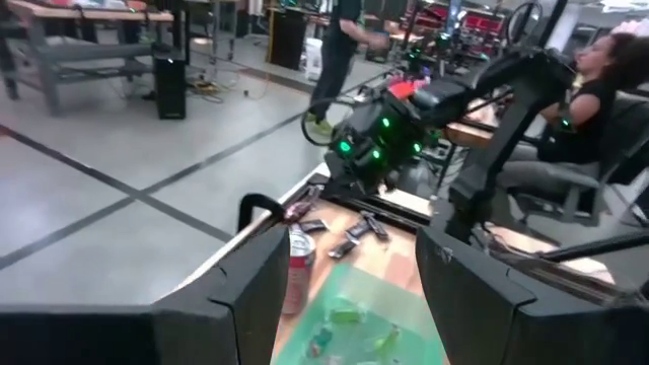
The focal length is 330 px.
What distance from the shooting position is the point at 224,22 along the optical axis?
5362 millimetres

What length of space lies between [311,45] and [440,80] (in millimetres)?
5202

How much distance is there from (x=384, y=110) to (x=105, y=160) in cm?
252.3

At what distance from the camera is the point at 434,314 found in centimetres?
9.1

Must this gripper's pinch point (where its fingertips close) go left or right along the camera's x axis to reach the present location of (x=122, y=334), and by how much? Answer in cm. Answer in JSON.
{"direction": "left", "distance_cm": 3.2}

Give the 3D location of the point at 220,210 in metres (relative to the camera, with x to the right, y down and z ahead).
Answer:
(-0.683, 0.162, 2.115)

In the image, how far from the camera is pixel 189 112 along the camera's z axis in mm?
3485

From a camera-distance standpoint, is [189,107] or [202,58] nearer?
[189,107]

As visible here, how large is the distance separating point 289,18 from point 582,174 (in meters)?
4.905

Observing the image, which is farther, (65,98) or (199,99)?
(199,99)

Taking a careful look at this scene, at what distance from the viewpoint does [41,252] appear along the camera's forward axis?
155.0 centimetres

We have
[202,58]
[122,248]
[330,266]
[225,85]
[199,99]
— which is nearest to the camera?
[330,266]

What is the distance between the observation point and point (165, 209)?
2.027 m

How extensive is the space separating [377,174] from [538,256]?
441 mm

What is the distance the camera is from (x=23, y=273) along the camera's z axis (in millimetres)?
1441

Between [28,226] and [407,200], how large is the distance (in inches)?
76.29

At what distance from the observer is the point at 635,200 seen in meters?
3.111

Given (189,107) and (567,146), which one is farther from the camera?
(189,107)

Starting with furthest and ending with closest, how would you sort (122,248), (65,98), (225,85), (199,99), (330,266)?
(225,85) → (199,99) → (65,98) → (122,248) → (330,266)

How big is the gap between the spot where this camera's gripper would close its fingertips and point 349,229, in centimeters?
62.4

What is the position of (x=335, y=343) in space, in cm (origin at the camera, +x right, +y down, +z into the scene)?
(1.3, 23.1, 47.8)

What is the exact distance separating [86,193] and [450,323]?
8.037 ft

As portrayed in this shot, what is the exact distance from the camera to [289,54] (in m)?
5.581

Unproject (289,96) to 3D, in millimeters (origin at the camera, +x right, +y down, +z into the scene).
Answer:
(-531, -1266, 4704)

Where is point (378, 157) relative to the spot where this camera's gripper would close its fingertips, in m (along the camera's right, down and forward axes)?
(0.070, -0.061, 0.397)

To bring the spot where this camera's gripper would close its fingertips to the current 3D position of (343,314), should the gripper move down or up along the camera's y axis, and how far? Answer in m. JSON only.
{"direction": "down", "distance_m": 0.187}

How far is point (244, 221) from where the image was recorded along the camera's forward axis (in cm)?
73.1
